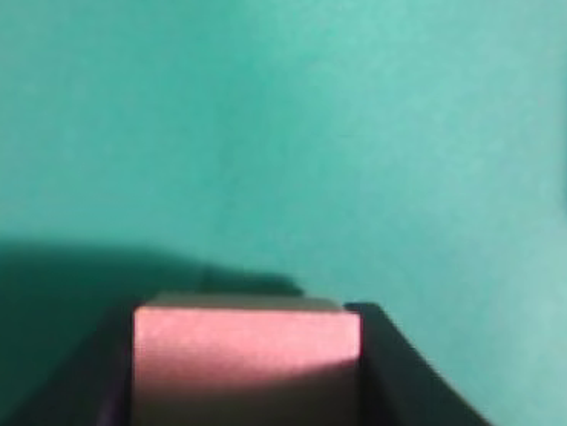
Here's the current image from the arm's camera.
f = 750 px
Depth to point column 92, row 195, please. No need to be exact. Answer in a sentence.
It's roughly 5 inches from the lens.

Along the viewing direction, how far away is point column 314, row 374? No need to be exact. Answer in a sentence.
Its depth is about 4 inches.

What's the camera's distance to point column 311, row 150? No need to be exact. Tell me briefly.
5 inches.

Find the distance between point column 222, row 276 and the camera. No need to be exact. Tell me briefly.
6 inches, roughly.

